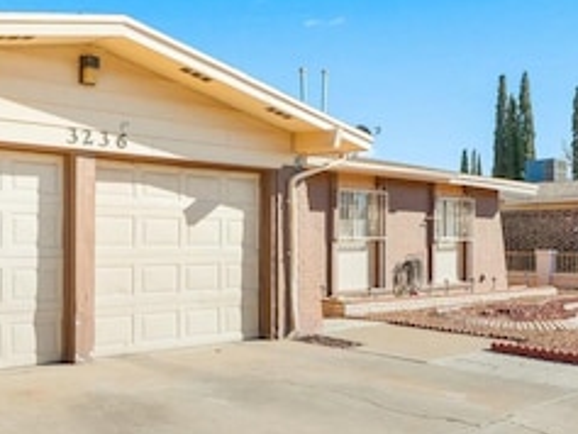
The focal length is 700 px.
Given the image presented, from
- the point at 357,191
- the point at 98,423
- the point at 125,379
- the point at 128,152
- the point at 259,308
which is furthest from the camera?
the point at 357,191

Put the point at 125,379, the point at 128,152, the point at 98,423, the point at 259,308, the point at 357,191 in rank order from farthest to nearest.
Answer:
1. the point at 357,191
2. the point at 259,308
3. the point at 128,152
4. the point at 125,379
5. the point at 98,423

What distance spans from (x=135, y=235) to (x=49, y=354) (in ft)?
6.20

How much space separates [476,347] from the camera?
10.3m

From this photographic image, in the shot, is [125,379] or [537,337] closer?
[125,379]

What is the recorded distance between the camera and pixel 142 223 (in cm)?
927

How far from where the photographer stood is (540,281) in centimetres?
2174

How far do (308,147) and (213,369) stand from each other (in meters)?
4.12

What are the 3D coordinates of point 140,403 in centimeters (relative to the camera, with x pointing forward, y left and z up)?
(643, 141, -178)

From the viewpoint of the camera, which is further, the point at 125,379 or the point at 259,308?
the point at 259,308

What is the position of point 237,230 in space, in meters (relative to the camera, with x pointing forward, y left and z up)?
(10.42, 0.76, -0.24)

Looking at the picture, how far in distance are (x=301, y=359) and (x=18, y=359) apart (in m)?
3.45

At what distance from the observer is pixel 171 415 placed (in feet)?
19.8

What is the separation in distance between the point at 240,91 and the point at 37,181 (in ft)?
9.66

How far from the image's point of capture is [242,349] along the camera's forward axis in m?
9.56

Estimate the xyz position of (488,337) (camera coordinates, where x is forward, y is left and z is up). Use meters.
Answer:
(11.16, -3.25, -1.99)

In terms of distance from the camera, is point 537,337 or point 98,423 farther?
point 537,337

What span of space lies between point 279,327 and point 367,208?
6442 mm

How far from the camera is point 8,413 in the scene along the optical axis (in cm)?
599

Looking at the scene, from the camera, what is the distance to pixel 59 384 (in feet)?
23.5

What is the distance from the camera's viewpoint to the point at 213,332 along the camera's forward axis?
32.9 ft

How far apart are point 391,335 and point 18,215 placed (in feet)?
20.1

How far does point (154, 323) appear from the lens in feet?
30.5
